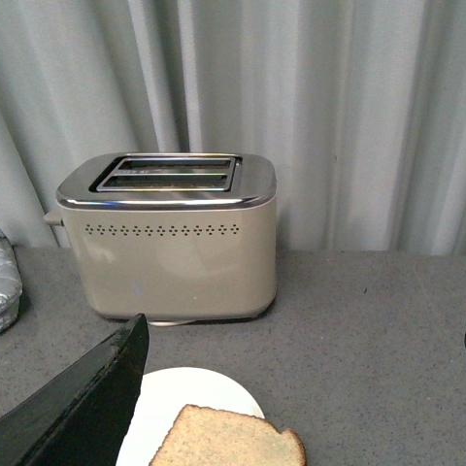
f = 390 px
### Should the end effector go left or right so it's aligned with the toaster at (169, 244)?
left

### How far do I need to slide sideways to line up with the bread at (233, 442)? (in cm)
left: 3.8 centimeters

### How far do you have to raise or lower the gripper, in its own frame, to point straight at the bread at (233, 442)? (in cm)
down: 25.8 centimeters

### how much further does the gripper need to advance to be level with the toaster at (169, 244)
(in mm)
roughly 291 millimeters

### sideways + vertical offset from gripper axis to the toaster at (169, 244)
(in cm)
left: 11.8 centimeters, down: 15.1 centimeters

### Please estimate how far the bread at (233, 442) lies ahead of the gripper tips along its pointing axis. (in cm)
roughly 12.8 centimeters

